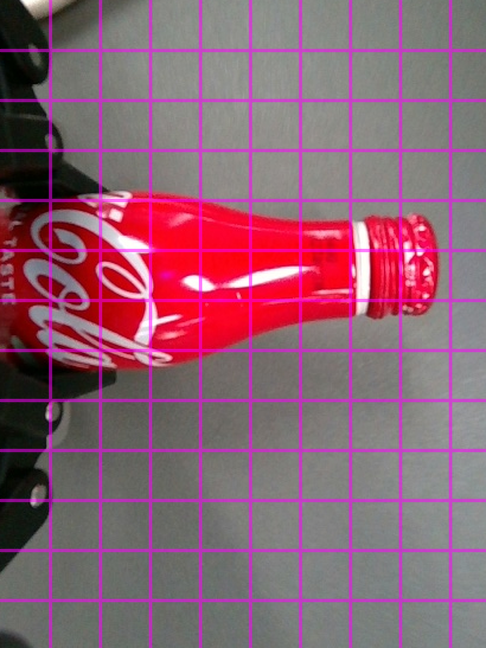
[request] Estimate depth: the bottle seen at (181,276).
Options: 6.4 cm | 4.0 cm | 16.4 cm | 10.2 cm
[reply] 10.2 cm
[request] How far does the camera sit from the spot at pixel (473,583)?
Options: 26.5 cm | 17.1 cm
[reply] 17.1 cm
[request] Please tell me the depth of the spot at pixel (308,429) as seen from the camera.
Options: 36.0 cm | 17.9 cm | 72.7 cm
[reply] 17.9 cm
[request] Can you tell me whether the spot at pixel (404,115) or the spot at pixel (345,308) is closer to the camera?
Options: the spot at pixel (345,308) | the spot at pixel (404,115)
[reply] the spot at pixel (345,308)
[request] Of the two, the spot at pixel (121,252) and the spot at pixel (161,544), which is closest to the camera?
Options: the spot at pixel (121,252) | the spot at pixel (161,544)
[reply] the spot at pixel (121,252)
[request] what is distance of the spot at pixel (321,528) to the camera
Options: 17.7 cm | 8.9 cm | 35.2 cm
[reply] 17.7 cm
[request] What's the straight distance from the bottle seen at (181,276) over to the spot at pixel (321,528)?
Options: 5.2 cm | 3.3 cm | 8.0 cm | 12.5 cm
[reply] 12.5 cm
